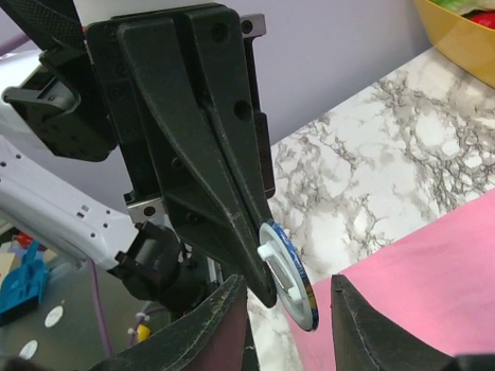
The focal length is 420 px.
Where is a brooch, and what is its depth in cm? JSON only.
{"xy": [286, 275], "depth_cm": 14.7}
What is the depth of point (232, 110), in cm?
17.7
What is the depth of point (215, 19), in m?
0.168
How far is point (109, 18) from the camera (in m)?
0.167
